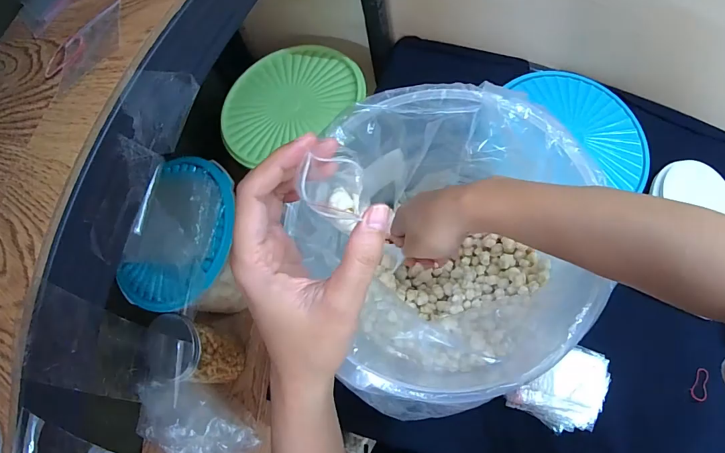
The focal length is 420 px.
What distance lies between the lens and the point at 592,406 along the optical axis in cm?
33.3

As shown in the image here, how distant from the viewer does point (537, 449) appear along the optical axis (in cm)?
34.3

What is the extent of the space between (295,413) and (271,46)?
0.68 m

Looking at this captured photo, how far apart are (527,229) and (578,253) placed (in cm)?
3.3

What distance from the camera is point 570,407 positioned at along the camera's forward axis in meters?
0.33

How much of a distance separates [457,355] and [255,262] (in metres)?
0.20

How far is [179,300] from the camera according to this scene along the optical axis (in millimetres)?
498

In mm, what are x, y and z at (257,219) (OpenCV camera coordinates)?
(-47, -3, 182)

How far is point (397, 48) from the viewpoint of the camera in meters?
0.54

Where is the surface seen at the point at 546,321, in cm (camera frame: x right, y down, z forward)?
(14.5, 7.7, 30.0)

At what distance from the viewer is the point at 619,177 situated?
1.340 feet

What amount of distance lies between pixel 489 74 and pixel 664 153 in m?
0.25

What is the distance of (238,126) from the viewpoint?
55.8cm

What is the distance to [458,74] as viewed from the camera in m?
0.51

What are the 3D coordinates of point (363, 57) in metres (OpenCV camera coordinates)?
(-0.006, -0.268, 0.619)

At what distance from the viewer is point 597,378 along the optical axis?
1.121 feet
